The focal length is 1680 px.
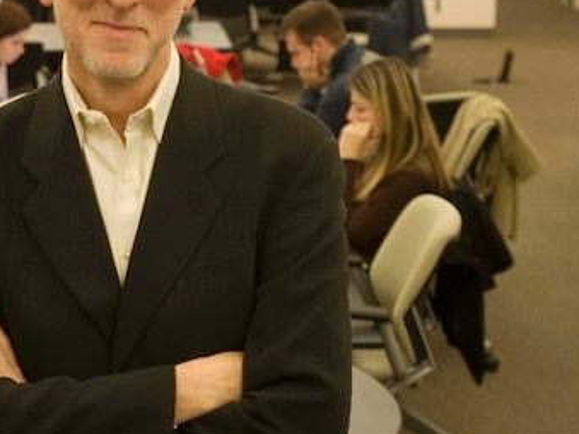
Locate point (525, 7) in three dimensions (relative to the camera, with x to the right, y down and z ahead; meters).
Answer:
(2.50, -2.23, 18.18)

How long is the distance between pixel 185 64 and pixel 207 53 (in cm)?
603

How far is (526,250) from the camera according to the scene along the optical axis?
8043 millimetres

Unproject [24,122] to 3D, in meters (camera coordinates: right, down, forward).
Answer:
(-0.30, -0.11, 1.88)

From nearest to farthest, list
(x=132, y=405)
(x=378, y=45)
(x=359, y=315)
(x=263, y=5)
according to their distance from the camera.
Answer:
(x=132, y=405) < (x=359, y=315) < (x=378, y=45) < (x=263, y=5)

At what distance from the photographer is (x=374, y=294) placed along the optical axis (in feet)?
16.3

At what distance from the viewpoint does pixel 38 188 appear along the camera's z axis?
1835mm

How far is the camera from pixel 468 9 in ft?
50.5

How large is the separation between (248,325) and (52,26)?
8494mm

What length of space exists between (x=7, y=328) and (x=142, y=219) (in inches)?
8.0

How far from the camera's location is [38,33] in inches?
374

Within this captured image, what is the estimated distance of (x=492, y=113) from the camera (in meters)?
6.16

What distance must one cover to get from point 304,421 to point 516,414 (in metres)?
4.10

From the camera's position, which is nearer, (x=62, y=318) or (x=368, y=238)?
(x=62, y=318)

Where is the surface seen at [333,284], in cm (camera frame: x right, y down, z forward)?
(5, 7, 189)

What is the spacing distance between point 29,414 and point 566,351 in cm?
497

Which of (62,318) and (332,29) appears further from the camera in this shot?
(332,29)

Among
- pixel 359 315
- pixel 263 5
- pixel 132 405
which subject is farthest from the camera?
pixel 263 5

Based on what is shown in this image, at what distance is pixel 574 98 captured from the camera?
1223cm

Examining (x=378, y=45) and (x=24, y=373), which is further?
(x=378, y=45)

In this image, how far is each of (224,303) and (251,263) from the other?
53 millimetres

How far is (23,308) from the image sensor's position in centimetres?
183

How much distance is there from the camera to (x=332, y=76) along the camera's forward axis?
7.02m
